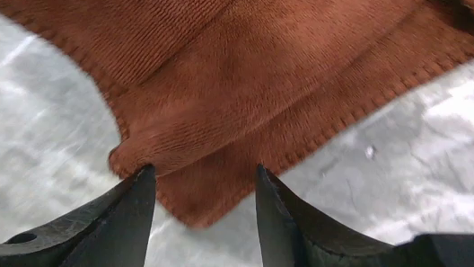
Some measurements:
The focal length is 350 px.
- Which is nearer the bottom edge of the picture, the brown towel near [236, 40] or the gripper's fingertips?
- the gripper's fingertips
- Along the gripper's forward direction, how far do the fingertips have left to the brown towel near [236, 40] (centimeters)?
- ~3.2 cm
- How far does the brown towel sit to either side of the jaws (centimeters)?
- right: 1.3 cm
